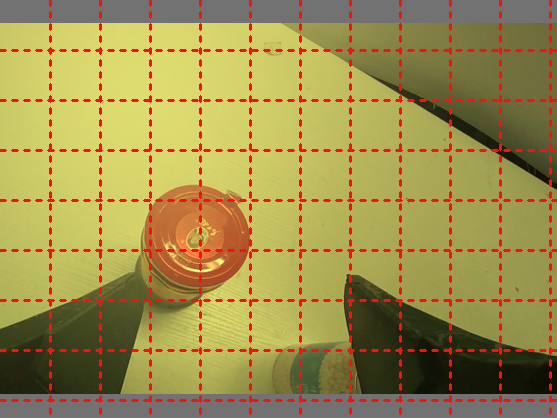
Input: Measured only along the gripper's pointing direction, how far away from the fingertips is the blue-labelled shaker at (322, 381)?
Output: 0.006m.
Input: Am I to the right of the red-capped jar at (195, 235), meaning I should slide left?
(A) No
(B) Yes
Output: (B) Yes
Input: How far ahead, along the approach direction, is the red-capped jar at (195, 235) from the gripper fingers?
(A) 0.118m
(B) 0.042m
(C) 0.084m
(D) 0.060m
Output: (D) 0.060m
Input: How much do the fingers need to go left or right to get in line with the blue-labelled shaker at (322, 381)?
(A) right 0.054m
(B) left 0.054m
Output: (A) right 0.054m
